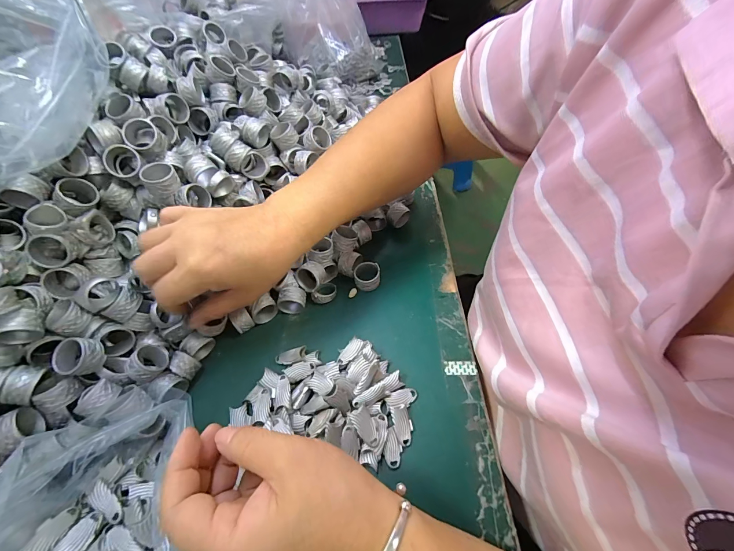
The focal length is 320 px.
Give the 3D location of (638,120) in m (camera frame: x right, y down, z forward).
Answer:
(0.130, -0.074, 0.155)

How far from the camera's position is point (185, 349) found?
29.5 centimetres

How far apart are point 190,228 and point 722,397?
302mm

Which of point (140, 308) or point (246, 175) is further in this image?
point (246, 175)

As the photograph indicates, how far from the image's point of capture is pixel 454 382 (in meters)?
0.285

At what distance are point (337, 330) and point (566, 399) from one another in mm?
197

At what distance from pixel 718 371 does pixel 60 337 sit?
0.399 metres

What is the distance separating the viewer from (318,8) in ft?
1.884

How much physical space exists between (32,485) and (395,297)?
0.999ft

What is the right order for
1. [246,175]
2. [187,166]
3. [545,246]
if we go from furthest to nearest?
[246,175] > [187,166] > [545,246]

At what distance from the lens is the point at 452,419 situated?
26.6 centimetres

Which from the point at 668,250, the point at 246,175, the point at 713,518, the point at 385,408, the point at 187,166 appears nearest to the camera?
the point at 713,518

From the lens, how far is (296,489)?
156 millimetres

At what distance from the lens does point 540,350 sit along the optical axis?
216 millimetres

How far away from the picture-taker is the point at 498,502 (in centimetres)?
23.2

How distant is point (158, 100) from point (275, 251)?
0.213 metres

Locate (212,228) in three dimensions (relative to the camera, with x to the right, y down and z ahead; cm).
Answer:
(-11.4, -3.5, 23.9)

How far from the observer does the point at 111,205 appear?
291 millimetres

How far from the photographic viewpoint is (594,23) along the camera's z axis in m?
0.167

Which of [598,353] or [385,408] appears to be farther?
[385,408]

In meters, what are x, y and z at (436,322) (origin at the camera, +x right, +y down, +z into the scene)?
(0.068, 0.047, 0.320)
